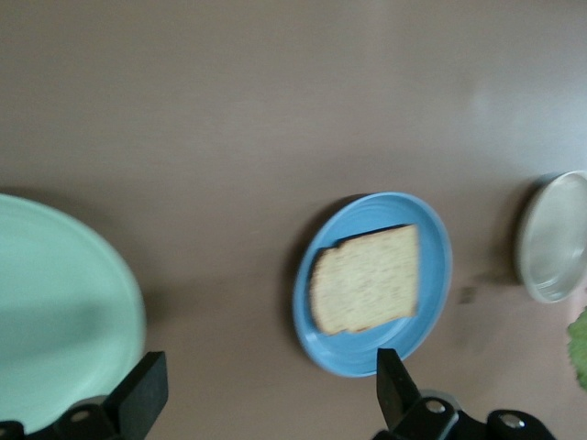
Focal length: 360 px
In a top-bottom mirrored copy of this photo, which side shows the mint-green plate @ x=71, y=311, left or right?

Left

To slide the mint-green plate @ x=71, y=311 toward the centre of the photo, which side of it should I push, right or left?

Left

